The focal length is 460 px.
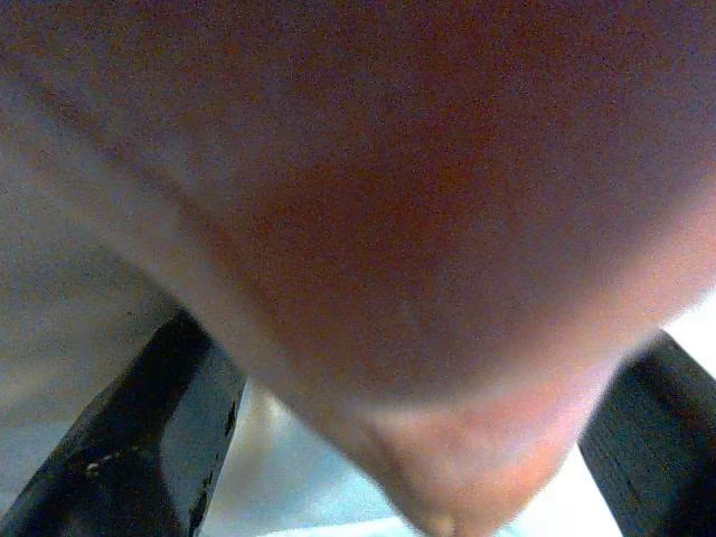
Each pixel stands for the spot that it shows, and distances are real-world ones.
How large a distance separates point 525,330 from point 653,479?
0.091ft

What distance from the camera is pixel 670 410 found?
64 millimetres

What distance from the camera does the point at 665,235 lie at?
6.9cm

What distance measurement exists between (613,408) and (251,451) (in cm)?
7.0

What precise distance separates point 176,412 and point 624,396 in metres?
0.068

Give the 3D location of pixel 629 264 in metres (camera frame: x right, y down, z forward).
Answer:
(0.046, -0.001, 0.078)

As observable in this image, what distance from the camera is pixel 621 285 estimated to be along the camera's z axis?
0.256 feet

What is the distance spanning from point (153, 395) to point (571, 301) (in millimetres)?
67

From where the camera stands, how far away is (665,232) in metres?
0.068

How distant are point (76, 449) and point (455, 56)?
0.232ft

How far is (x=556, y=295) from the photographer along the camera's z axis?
77 mm

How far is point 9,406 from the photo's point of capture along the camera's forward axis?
0.280 feet

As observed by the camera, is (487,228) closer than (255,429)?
Yes

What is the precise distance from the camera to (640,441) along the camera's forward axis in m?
0.069

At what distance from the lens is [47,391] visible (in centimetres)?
8.5

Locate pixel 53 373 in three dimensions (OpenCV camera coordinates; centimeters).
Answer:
(-5.8, 1.9, 8.4)

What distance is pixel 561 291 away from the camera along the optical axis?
0.077 meters

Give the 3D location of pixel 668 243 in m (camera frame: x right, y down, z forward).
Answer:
(0.047, -0.004, 0.070)
